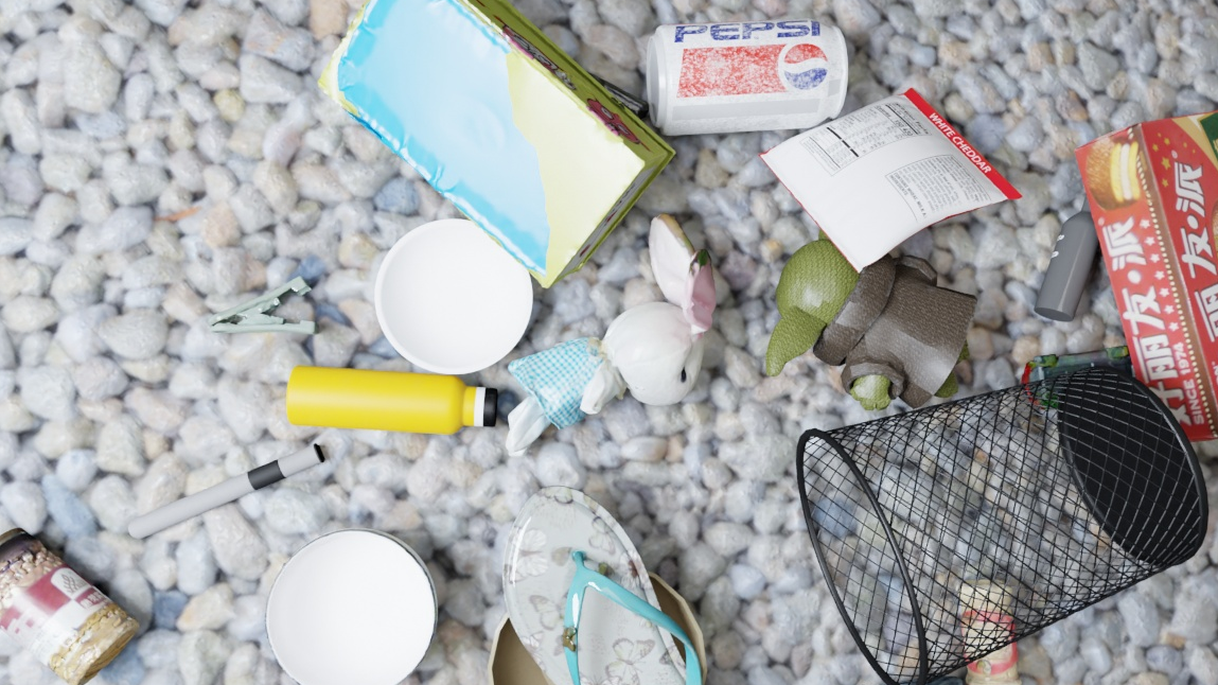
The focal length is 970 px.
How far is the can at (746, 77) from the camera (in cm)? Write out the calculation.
Endpoints: (646, 81), (849, 71)
Actual size ≈ 15.0 cm
Size in the image = √((849 - 646)² + (81 - 71)²) = 203 px
Depth = focal length × actual size / size in the image = 970 × 15.0 / 203 = 71.7 cm
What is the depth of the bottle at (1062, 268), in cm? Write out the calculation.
Endpoints: (1086, 201), (1046, 318)
Actual size ≈ 9.7 cm
Size in the image = √((1086 - 1046)² + (318 - 201)²) = 124 px
Depth = focal length × actual size / size in the image = 970 × 9.7 / 124 = 75.9 cm
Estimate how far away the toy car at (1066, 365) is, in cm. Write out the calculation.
Endpoints: (1021, 381), (1131, 364)
Actual size ≈ 8.6 cm
Size in the image = √((1131 - 1021)² + (381 - 364)²) = 111 px
Depth = focal length × actual size / size in the image = 970 × 8.6 / 111 = 75.2 cm
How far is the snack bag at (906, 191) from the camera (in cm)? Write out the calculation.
Endpoints: (761, 155), (1020, 196)
Actual size ≈ 19.4 cm
Size in the image = √((1020 - 761)² + (196 - 155)²) = 262 px
Depth = focal length × actual size / size in the image = 970 × 19.4 / 262 = 71.8 cm
